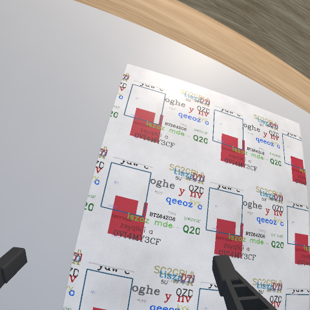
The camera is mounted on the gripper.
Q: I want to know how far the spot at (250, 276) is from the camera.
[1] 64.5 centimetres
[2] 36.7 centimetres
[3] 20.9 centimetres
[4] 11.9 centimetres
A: [3]
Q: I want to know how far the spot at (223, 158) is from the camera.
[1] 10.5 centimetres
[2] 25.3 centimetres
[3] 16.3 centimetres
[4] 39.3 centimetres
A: [2]
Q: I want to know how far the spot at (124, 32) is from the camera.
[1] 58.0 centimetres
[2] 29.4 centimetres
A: [2]
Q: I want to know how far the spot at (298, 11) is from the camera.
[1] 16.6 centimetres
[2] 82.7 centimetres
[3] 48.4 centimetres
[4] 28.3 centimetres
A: [3]
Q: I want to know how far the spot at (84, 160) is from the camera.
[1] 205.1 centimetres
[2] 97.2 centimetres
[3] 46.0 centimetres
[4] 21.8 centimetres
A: [4]
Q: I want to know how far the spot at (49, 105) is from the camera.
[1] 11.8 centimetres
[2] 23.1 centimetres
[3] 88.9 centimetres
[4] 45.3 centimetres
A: [2]
